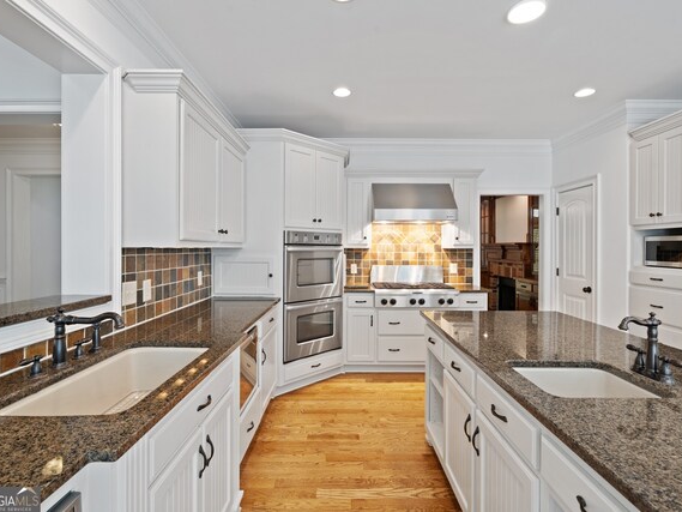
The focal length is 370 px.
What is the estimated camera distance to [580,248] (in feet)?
13.0

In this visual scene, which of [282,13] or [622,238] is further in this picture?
[622,238]

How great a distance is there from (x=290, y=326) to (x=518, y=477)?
2.52m

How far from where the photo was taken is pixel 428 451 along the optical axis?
2.51 meters

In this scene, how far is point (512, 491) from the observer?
1.24m

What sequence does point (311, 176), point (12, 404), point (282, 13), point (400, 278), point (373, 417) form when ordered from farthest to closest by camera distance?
1. point (400, 278)
2. point (311, 176)
3. point (373, 417)
4. point (282, 13)
5. point (12, 404)

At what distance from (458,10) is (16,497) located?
2.57 meters

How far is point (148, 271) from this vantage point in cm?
230

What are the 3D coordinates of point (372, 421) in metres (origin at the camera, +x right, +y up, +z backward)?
(0.25, -1.31, -2.95)

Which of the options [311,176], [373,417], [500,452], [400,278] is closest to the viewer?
[500,452]

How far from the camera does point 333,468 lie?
2339 millimetres

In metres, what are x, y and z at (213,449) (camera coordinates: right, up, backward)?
(-0.53, -0.81, -1.57)

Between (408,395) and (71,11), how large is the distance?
351 centimetres

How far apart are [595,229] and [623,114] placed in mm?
1091

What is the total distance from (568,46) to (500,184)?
2187mm

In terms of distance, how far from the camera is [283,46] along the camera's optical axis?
8.00ft

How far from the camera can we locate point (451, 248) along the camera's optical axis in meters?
4.50

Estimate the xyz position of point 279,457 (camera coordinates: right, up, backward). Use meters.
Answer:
(-0.40, -1.33, -2.46)

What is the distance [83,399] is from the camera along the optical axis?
4.70 ft

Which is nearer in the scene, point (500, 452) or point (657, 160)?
point (500, 452)

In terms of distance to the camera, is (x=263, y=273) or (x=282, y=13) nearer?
(x=282, y=13)

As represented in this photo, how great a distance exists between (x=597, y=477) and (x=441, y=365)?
59.9 inches

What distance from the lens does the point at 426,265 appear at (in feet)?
15.1
